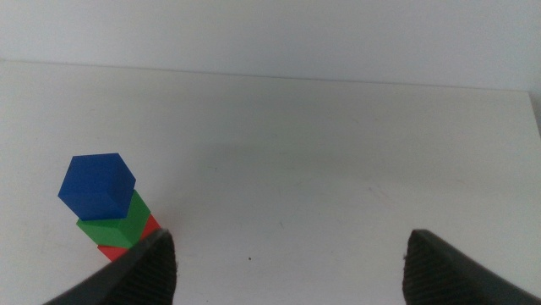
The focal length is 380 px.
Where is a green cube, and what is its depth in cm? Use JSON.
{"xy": [112, 232], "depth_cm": 41.3}
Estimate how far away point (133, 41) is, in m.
0.689
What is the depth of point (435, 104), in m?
0.591
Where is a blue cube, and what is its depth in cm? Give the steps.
Pixel: (96, 190)
Edge pixels: (94, 155), (99, 218)
Apparent size = √((99 − 94)² + (218 − 155)²) = 63 px
Physical size ≈ 6.7 cm
Depth = focal length × physical size ÷ apparent size = 380 × 6.7 ÷ 63 = 40.4 cm
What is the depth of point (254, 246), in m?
0.478
